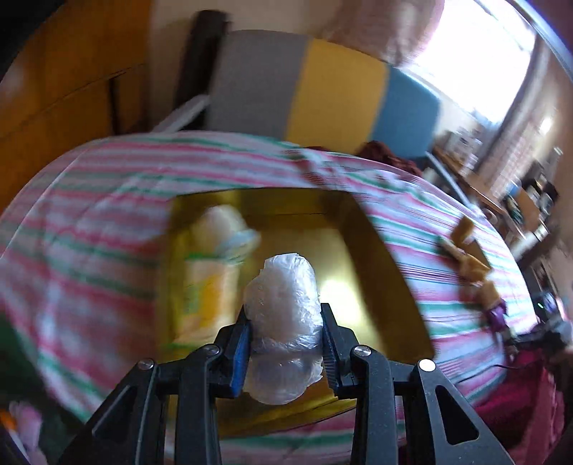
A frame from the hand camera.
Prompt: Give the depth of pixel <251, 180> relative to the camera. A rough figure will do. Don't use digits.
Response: Thirty-eight centimetres.

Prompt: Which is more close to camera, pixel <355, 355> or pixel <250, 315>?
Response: Pixel <355, 355>.

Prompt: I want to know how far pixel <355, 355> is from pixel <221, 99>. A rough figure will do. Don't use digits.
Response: One hundred three centimetres.

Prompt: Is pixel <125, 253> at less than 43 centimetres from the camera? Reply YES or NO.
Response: YES.

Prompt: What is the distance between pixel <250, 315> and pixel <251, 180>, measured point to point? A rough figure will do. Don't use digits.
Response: Thirty-two centimetres.

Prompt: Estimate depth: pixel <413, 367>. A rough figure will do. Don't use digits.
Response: Seven centimetres.

